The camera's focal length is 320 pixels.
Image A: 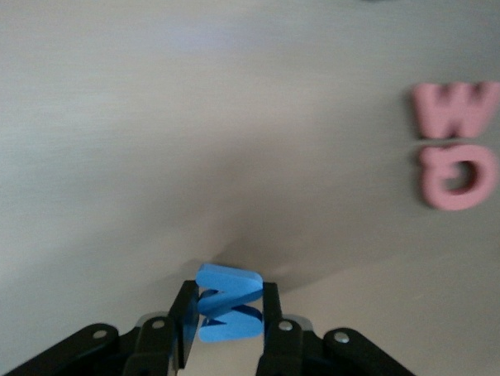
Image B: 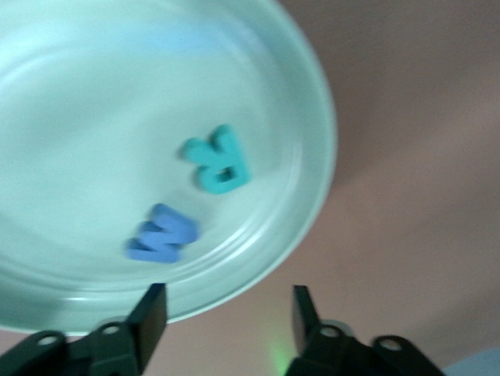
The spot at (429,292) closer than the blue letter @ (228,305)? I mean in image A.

No.

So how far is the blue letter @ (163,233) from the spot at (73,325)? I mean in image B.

79 millimetres.

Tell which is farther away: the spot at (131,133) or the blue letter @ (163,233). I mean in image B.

The blue letter @ (163,233).

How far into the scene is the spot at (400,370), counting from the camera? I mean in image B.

93 millimetres.

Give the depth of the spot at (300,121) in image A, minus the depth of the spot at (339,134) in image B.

-37 millimetres.

